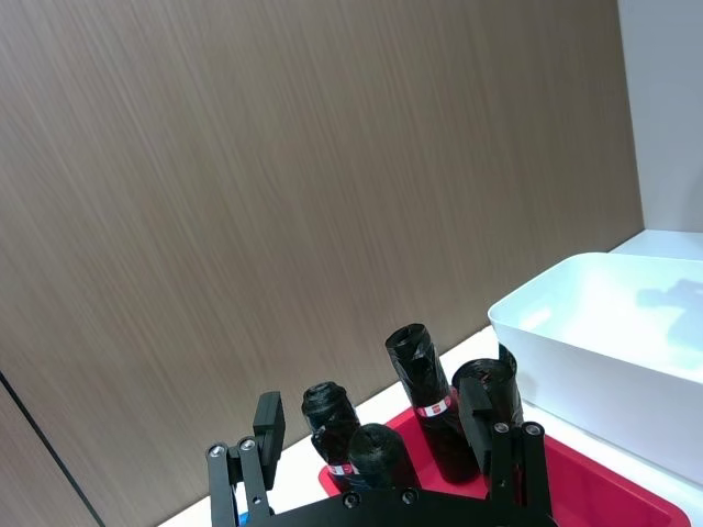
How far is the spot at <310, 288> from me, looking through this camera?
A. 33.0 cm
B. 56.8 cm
B
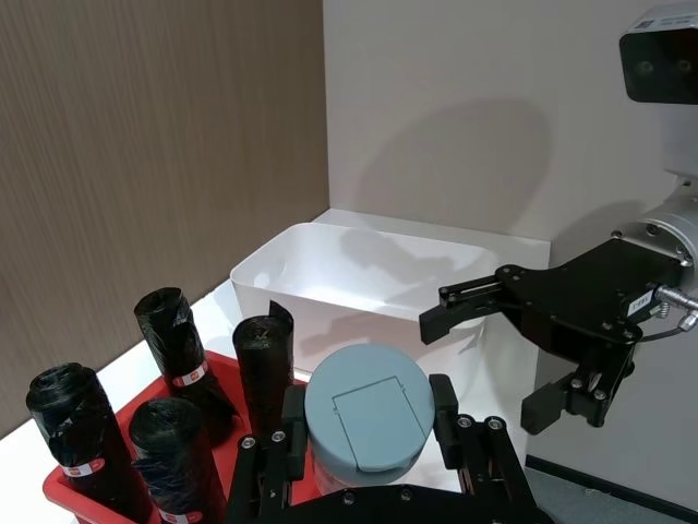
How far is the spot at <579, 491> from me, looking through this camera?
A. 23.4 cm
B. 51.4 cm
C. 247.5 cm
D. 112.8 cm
D
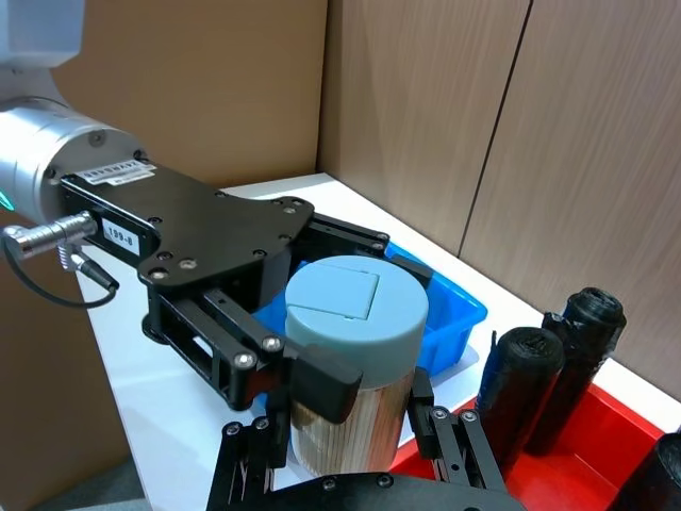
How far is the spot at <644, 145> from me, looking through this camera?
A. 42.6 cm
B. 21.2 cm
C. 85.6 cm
A
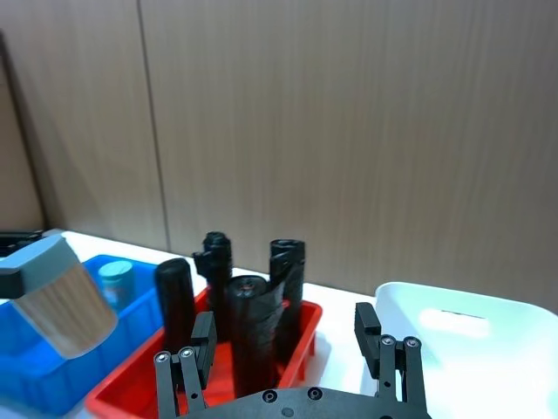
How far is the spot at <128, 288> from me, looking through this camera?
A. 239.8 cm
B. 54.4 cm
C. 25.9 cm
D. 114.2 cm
B
